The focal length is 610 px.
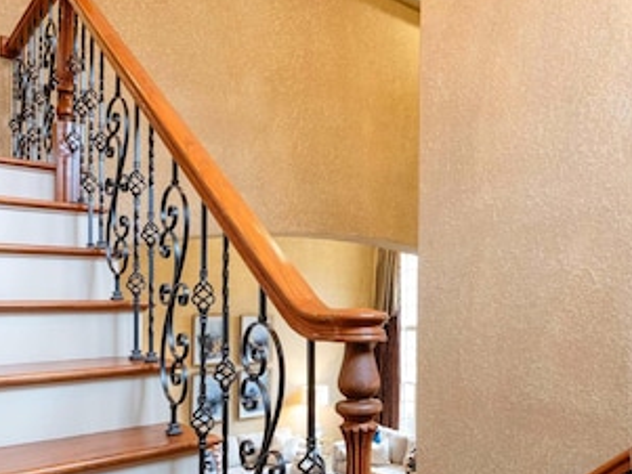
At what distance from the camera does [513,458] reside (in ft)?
7.92

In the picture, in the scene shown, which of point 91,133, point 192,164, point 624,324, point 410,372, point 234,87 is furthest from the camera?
point 410,372

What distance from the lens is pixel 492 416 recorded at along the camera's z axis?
2.53 m

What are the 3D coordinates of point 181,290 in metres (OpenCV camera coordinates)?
(-0.38, 0.16, 1.84)

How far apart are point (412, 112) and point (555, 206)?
2.80 meters

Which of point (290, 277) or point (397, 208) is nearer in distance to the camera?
point (290, 277)

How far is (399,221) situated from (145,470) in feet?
11.4

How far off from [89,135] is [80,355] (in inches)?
37.4

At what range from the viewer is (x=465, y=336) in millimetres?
2703

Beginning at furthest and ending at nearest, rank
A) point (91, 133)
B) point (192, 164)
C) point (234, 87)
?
point (234, 87) > point (91, 133) > point (192, 164)

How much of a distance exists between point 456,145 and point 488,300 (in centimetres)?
75

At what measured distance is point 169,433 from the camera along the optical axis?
1729 mm

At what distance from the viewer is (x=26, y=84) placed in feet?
11.4

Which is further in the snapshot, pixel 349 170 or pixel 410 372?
pixel 410 372

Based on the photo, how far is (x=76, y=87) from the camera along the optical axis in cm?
290

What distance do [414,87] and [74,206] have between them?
327cm

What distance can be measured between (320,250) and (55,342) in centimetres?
698

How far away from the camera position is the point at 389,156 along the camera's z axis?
4840 mm

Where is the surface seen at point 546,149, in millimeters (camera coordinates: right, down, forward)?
(949, -353, 2406)

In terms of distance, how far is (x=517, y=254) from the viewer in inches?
98.0

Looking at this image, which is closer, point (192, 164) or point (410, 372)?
point (192, 164)

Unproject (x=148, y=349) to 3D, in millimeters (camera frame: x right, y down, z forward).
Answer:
(-541, 382, 2108)

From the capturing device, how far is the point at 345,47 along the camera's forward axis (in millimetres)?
4714
